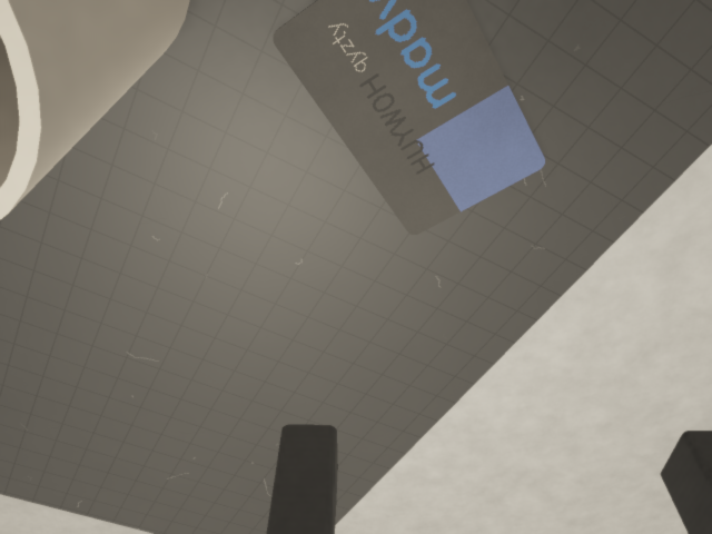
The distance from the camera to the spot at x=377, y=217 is 21 centimeters.
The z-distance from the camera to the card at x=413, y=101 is 18 centimeters.
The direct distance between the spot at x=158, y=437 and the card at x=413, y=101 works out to 21 centimeters.
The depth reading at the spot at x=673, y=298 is 108 centimeters.
